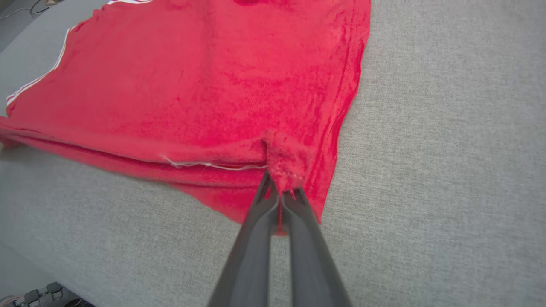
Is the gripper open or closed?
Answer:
Closed, pinching the cloth
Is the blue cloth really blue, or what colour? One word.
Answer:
Red
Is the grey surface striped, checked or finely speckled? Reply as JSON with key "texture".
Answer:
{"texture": "finely speckled"}
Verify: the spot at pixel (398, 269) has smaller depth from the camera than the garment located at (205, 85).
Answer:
yes
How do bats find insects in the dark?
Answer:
Most insect-eating bats use echolocation, making calls and listening for the echoes.
